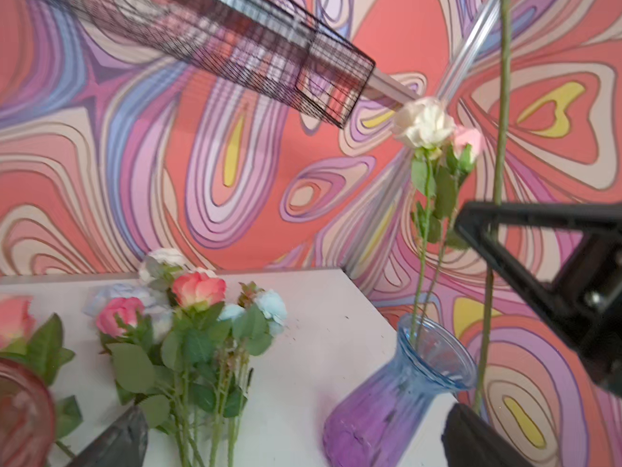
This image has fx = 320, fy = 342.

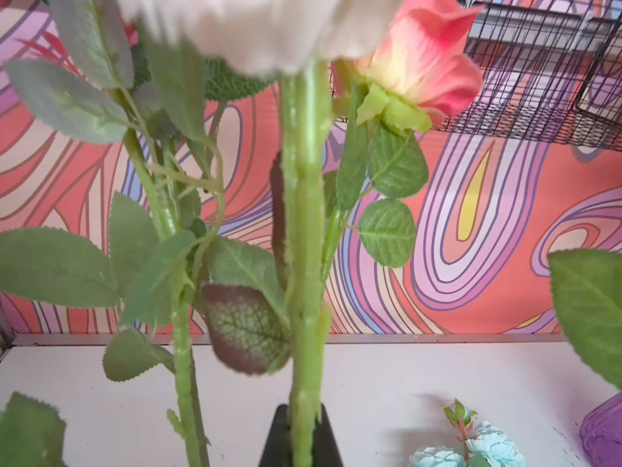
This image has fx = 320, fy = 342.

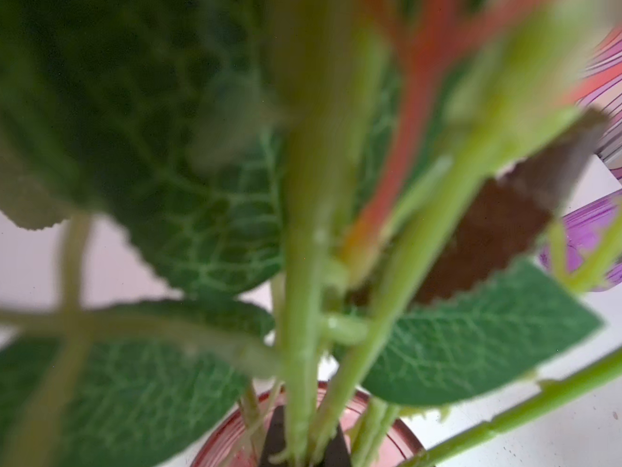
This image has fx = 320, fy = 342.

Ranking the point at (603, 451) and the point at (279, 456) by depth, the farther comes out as the point at (603, 451).
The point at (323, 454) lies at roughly 3 in from the camera.
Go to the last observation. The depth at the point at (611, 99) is 24 in.
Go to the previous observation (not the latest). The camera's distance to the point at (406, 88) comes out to 6 in.
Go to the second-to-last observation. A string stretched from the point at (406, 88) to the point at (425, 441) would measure 17 in.
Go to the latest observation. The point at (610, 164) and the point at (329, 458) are 36 in apart.
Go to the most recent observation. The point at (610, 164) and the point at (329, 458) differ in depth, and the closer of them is the point at (329, 458).
